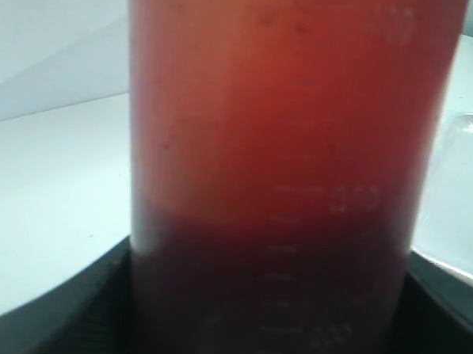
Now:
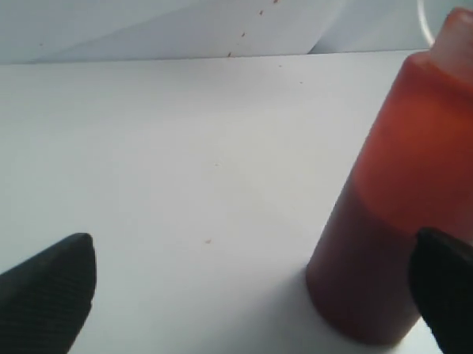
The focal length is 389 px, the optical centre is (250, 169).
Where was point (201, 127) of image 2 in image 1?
[95, 170]
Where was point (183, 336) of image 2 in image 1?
out of view
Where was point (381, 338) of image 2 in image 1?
out of view
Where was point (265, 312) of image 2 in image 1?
out of view
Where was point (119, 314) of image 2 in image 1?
out of view
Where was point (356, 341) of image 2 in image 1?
out of view
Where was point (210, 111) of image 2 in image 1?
[112, 147]
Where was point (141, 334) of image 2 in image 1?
out of view
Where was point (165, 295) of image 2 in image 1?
out of view
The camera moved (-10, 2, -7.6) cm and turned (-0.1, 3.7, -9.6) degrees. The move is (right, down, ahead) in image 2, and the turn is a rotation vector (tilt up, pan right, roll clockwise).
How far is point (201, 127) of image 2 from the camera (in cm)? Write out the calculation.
Match in image 1: (95, 170)
Lens distortion: small
Corrected for the turn = (95, 170) rotated by (0.1, -3.7, 9.6) degrees = (67, 141)
Disparity in x = 67 − 201 = -134 px
Pixels from centre = 67 − 250 = -183 px
Depth = (focal length × move right − pixels from centre × move ahead) ÷ disparity = (389 × (-10) − (-183) × (-7.6)) ÷ (-134) = (-3890 − 1390.8) ÷ (-134) = -5280.8 ÷ (-134) = 39.4 cm
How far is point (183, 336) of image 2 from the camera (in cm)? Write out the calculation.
Match in image 1: out of view, so can't triangulate
Depth by eye ≈ 21.4 cm
